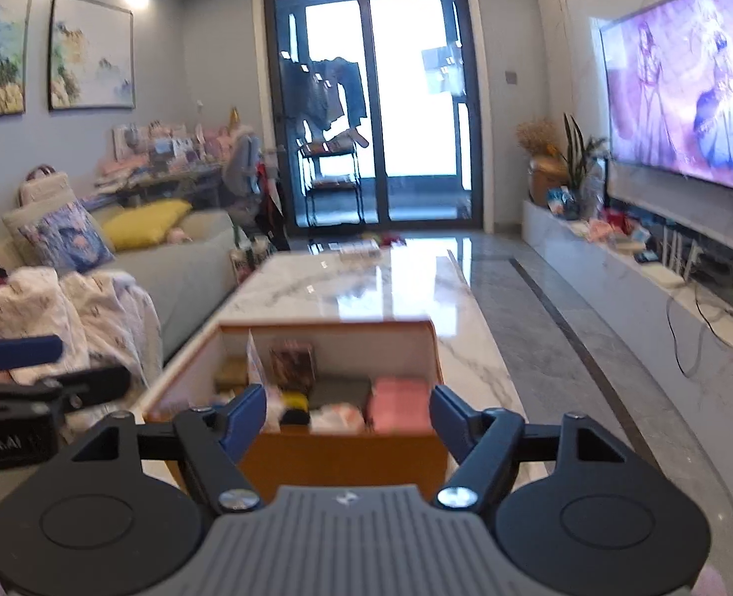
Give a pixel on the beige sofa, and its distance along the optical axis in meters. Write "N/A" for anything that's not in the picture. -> 196,266, 1.40 m
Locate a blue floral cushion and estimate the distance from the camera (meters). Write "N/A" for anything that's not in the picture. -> 69,238, 1.12 m
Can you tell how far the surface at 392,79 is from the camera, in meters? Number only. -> 2.67
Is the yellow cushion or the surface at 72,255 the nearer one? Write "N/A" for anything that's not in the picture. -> surface at 72,255
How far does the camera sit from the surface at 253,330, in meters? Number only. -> 0.50
